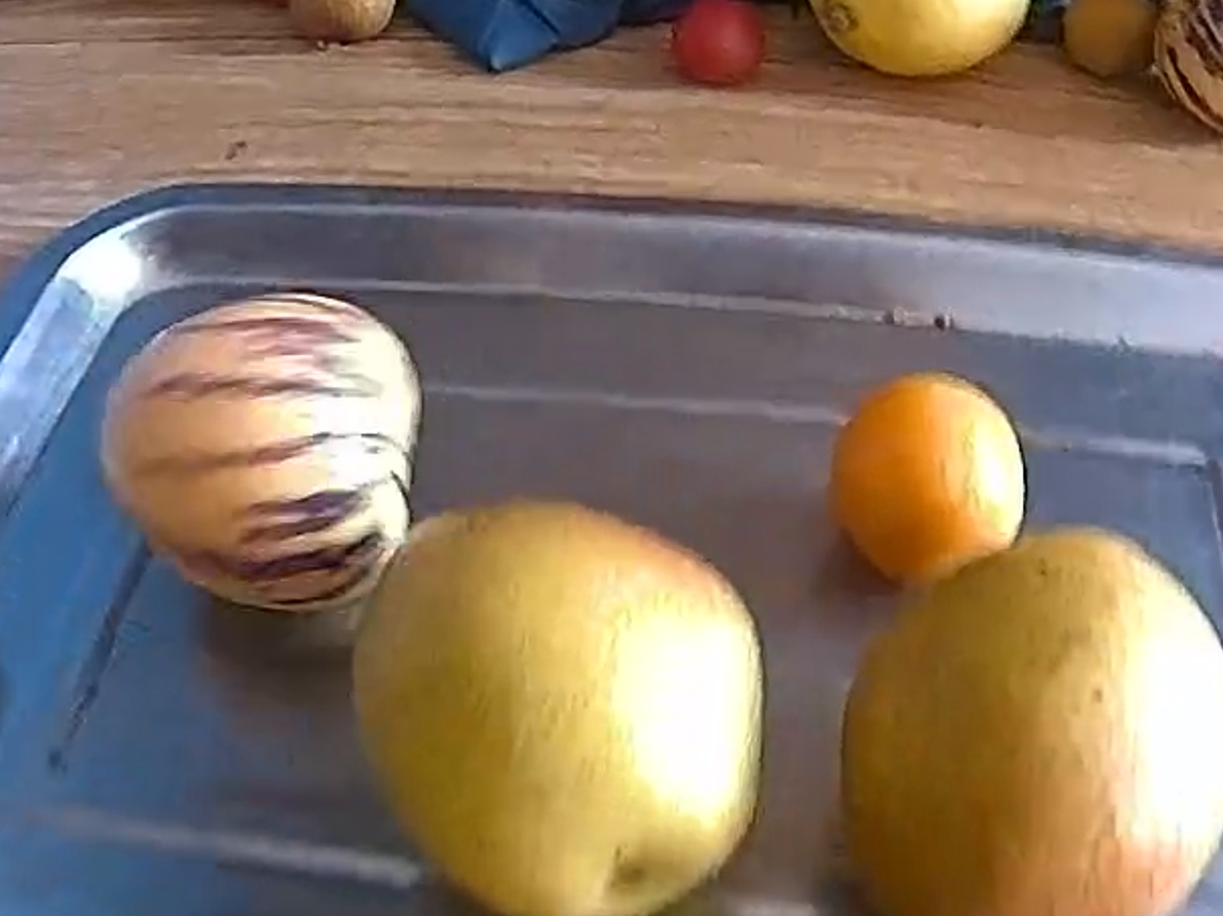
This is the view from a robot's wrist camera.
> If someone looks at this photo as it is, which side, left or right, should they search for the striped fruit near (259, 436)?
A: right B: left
B
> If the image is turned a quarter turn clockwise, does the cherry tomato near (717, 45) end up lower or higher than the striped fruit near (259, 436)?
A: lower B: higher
A
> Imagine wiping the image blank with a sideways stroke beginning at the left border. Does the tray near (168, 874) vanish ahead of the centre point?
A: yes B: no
A
